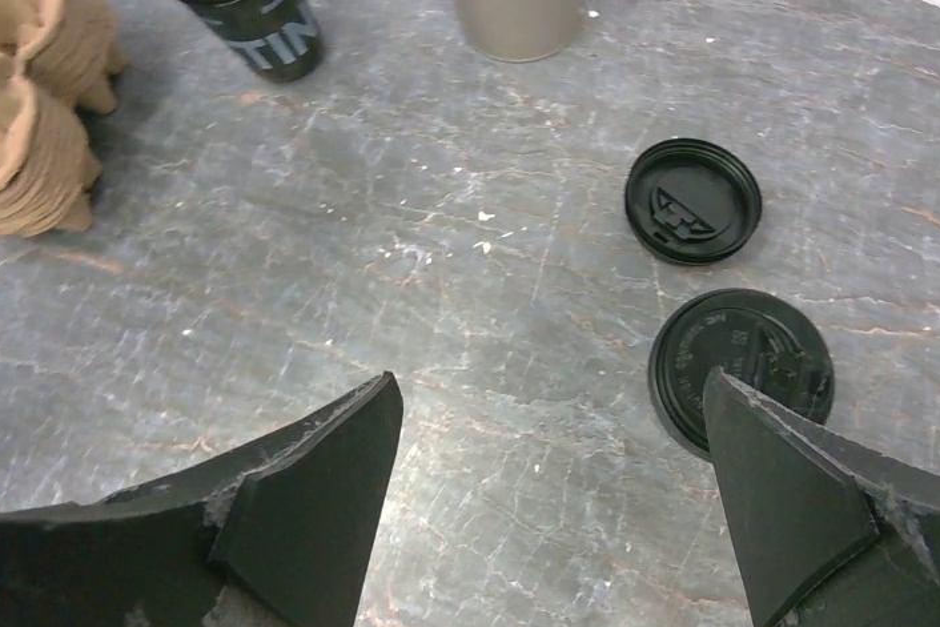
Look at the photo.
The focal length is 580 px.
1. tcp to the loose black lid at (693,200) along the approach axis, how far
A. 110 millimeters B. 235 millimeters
B
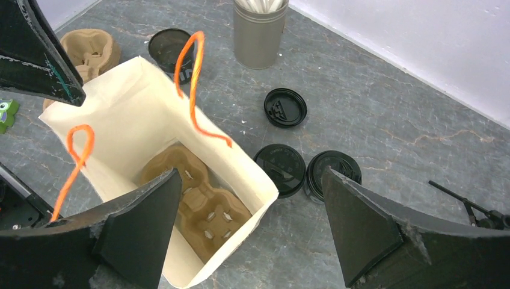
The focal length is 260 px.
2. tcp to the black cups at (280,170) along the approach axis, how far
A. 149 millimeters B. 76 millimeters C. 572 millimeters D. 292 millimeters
A
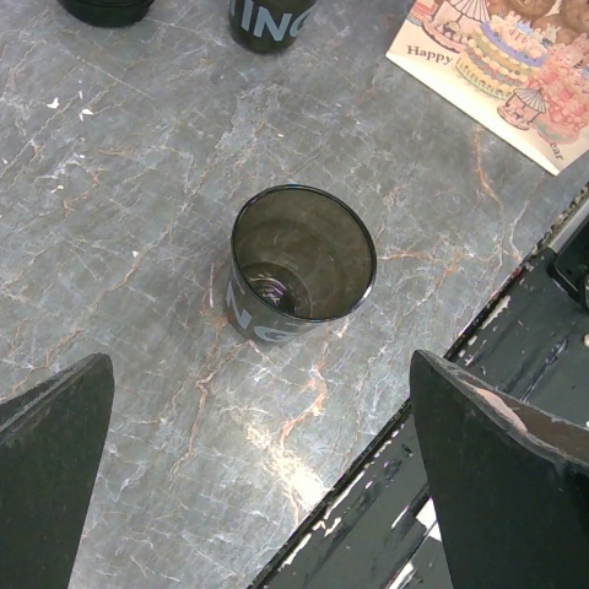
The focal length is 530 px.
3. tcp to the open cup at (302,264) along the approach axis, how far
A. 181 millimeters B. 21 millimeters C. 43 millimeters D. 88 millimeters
A
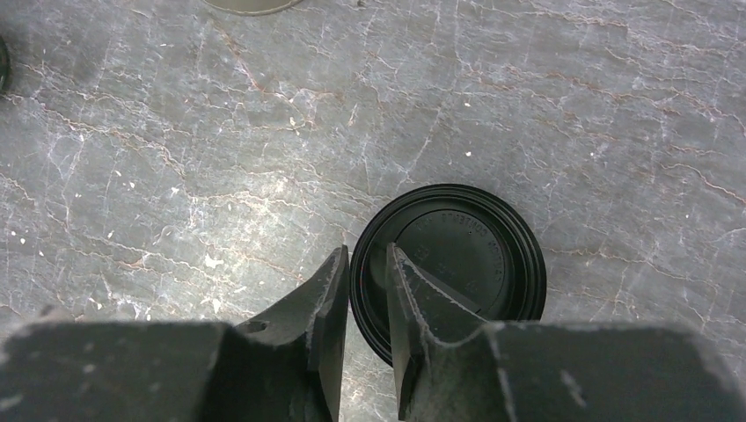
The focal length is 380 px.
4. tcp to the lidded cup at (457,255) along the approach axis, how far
20 millimeters
